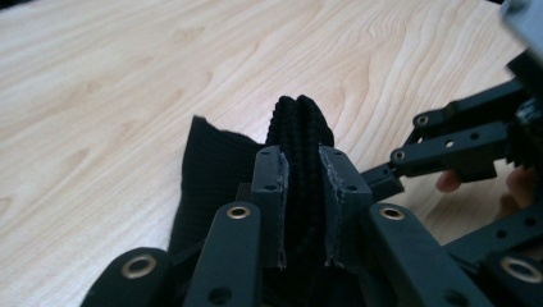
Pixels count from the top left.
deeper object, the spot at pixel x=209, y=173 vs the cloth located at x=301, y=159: The spot at pixel x=209, y=173
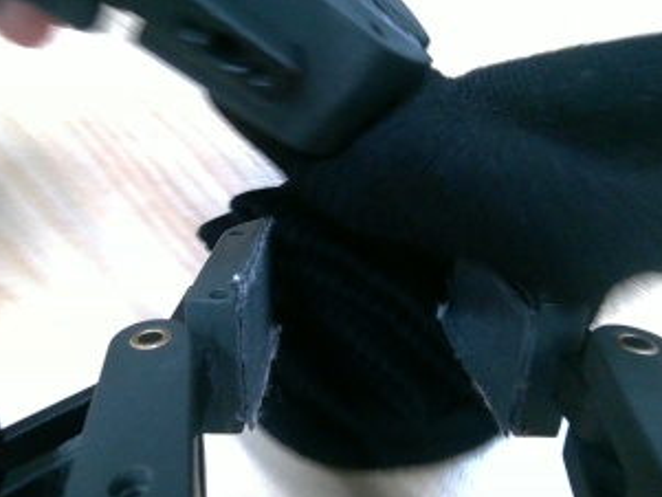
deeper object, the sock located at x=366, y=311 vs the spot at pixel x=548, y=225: The sock located at x=366, y=311
